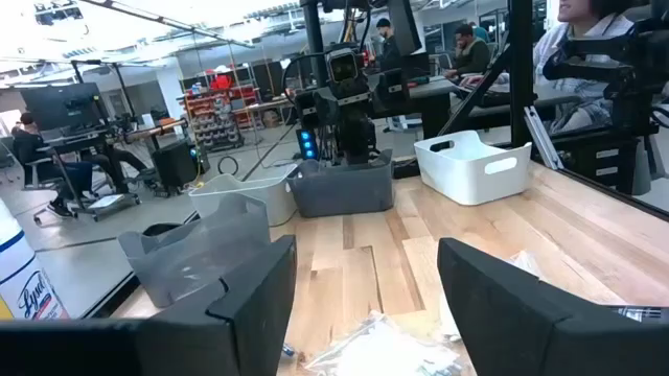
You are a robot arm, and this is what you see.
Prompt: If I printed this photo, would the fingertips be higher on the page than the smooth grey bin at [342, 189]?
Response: No.

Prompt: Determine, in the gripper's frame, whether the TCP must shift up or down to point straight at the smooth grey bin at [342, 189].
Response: It's down.

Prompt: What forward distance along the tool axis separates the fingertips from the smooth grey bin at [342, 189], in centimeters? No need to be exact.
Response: 40 centimeters or so.

